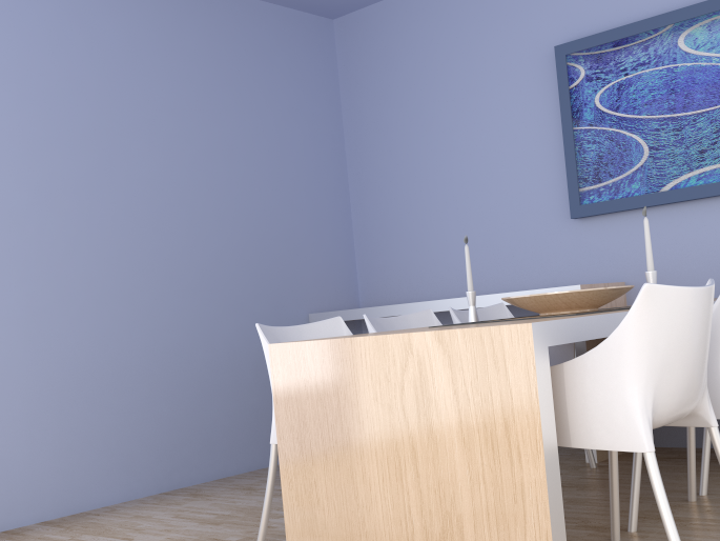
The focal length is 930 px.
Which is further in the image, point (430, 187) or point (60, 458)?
point (430, 187)

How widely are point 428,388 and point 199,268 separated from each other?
2.66m

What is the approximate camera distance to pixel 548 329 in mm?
2424

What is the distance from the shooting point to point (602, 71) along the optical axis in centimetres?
469

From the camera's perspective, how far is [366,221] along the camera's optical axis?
587 cm

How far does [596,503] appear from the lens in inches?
136

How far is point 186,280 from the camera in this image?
4.94m

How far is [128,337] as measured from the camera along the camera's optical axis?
183 inches

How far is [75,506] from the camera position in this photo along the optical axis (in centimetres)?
433

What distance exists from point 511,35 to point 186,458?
2.86 meters

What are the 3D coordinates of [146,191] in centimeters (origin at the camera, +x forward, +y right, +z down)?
(482, -109, -40)

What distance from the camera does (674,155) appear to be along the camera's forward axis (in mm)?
4447

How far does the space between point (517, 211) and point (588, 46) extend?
0.94 meters

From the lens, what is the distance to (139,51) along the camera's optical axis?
16.0 feet

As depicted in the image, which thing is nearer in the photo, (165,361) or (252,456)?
(165,361)

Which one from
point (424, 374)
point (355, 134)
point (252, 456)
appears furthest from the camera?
point (355, 134)

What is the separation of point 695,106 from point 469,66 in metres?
1.40

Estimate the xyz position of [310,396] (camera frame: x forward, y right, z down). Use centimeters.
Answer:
(291, -15, 39)

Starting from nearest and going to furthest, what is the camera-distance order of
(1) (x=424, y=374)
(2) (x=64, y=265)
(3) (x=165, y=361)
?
(1) (x=424, y=374) → (2) (x=64, y=265) → (3) (x=165, y=361)

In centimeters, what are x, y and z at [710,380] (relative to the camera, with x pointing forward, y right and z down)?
(281, 107, 34)

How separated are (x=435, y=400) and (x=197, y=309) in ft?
8.61

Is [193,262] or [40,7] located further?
[193,262]

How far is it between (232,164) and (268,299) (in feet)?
2.57
